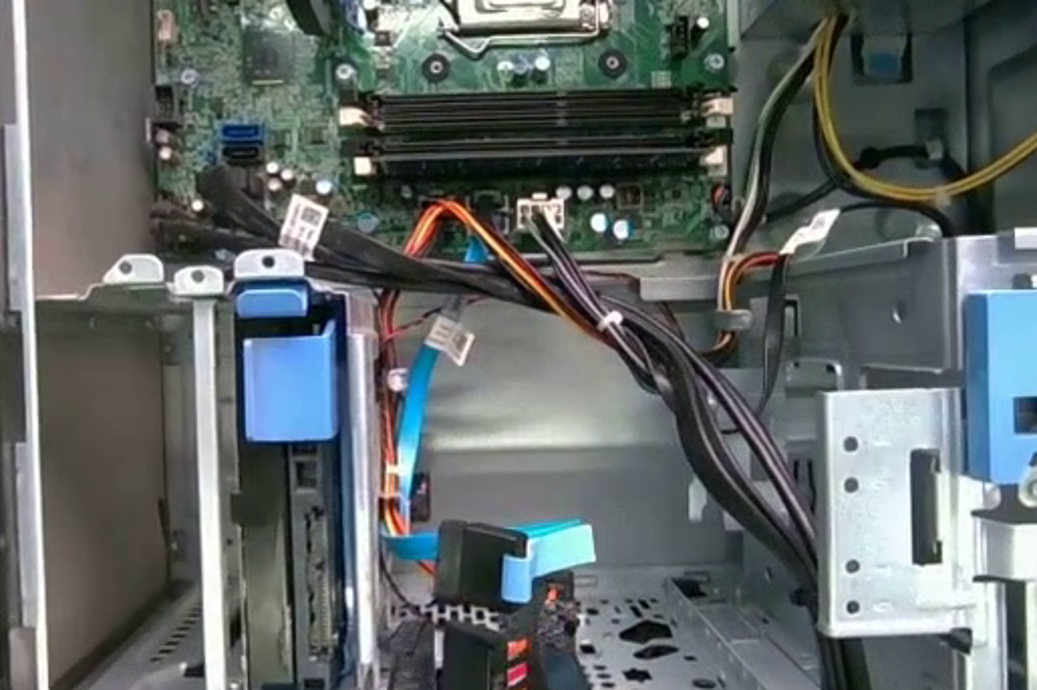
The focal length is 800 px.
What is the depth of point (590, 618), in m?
0.33
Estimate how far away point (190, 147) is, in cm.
33.9
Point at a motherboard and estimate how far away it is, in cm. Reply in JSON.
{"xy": [397, 31], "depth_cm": 33.9}
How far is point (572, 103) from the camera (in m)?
0.33
